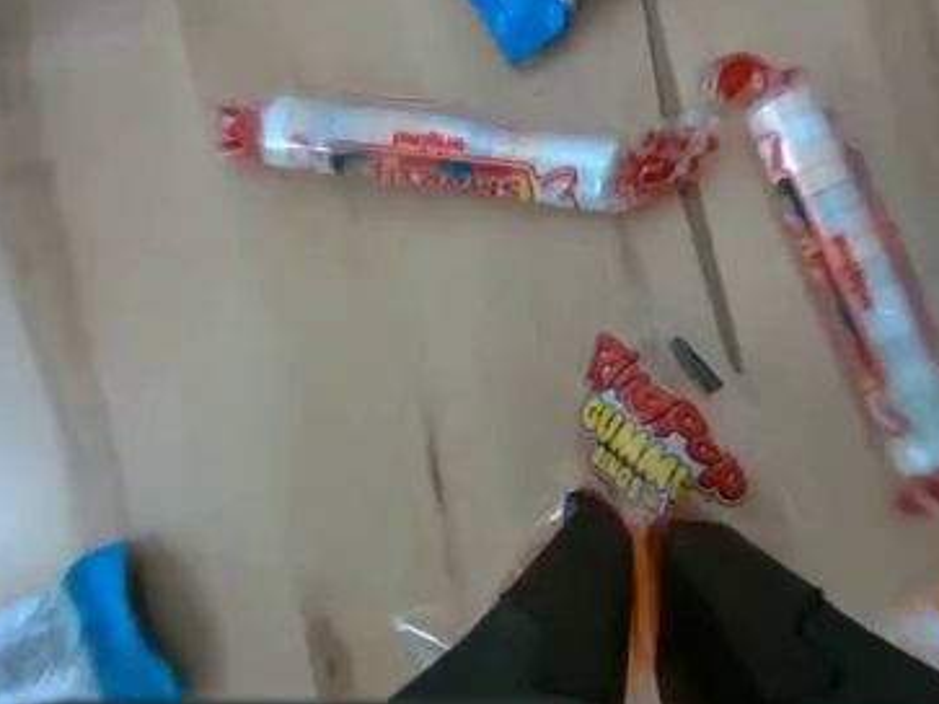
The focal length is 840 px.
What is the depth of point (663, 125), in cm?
14.1
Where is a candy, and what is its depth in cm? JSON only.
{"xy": [402, 143], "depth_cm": 14.0}
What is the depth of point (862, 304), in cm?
12.6
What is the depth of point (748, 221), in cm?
13.9
